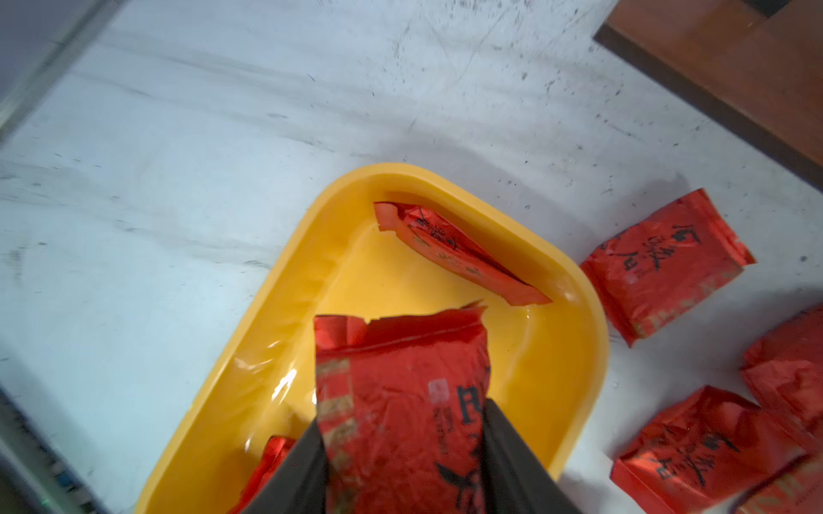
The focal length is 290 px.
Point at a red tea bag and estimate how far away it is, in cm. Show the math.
Pixel: (401, 372)
Edges: (317, 412), (482, 408)
Span in the image = √((482 − 317)² + (412 − 408)²) = 165 px
Real span ≈ 4.4 cm
Depth = focal length × real span ÷ span in the image = 290 × 4.4 ÷ 165 = 7.7 cm
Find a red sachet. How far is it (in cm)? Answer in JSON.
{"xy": [656, 270], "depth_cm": 17.9}
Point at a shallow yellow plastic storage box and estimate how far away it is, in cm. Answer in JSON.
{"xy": [347, 268], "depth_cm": 20.9}
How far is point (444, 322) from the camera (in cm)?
9.1
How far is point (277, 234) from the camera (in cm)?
21.7
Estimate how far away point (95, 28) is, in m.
0.25
